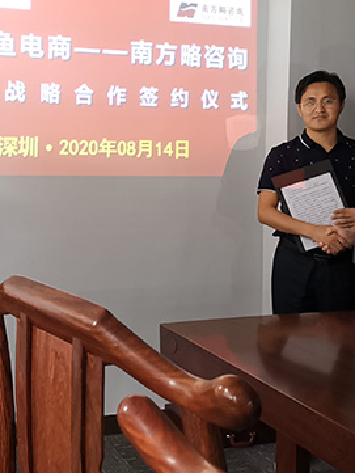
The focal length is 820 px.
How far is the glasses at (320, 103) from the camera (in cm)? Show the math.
Edge pixels: (301, 106), (337, 101)
Physical size ≈ 14.8 cm
Apparent size = √((337 - 301)² + (106 - 101)²) = 36 px
Distance = focal length · physical size / apparent size = 820 · 14.8 / 36 = 337.1 cm
